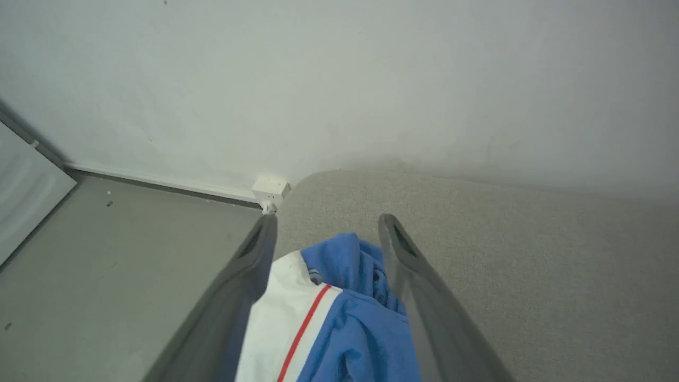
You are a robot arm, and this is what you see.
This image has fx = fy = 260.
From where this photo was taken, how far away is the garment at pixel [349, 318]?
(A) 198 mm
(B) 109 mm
A
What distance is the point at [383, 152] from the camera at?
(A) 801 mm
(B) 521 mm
B
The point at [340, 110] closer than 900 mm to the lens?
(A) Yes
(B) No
A
